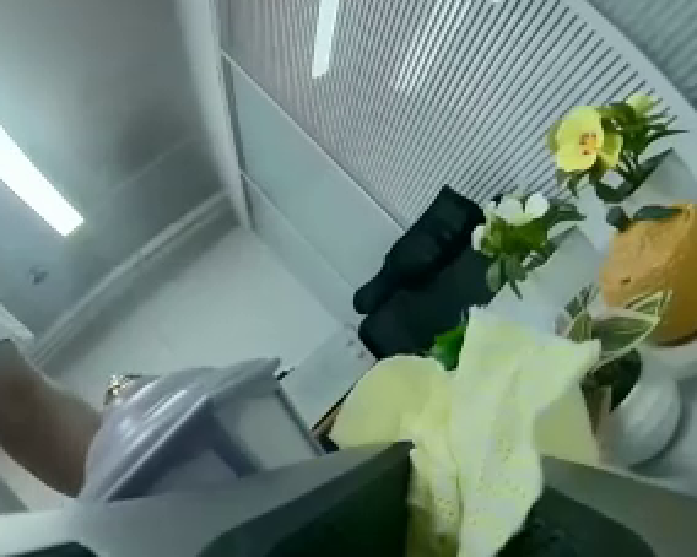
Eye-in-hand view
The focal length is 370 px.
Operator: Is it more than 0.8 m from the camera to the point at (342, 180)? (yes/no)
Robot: Yes.
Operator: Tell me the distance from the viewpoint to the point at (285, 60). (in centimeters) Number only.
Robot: 138.4
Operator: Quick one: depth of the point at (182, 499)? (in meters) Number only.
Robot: 0.074
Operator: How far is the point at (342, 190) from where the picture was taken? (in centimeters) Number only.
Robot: 174.9
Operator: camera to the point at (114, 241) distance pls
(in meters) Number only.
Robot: 3.197
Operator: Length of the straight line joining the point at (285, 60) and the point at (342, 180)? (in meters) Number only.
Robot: 0.573
